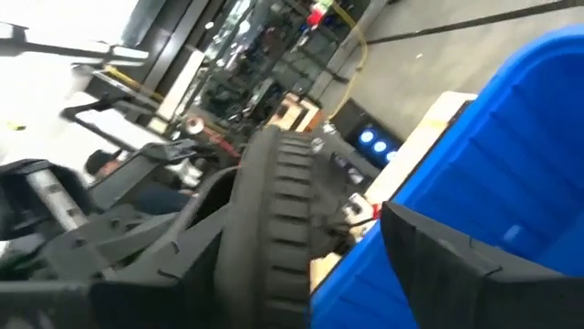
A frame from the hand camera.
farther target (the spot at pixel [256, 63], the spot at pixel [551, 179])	spot at pixel [256, 63]
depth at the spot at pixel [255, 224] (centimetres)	8
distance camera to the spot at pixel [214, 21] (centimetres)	439
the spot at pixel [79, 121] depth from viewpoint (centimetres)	155
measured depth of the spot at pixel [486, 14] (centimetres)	220
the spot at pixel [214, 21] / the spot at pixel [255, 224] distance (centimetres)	492
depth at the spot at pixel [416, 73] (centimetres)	261
